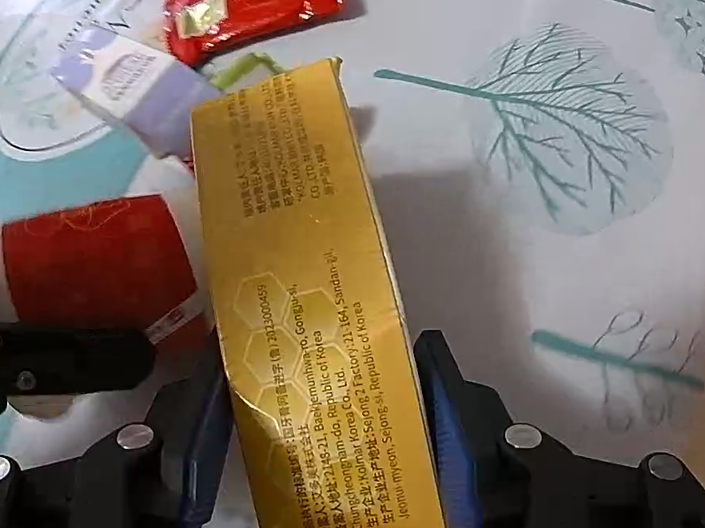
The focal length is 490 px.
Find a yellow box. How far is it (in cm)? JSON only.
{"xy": [305, 284], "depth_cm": 10.3}
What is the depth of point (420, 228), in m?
0.17
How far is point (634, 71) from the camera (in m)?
0.17
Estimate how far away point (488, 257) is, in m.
0.16
